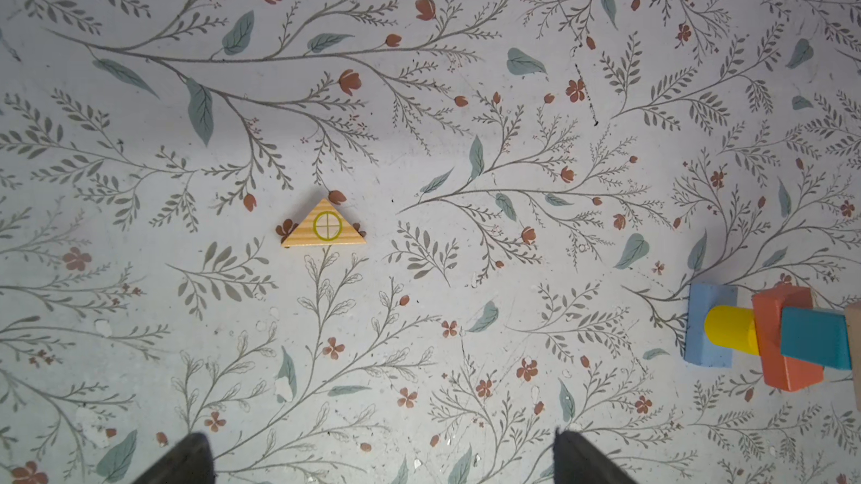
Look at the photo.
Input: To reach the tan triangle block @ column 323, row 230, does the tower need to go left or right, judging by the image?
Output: left
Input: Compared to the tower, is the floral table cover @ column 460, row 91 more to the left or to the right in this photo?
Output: left
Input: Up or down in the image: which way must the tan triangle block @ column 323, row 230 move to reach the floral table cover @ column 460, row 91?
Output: up
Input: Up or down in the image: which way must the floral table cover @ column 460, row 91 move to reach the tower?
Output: down
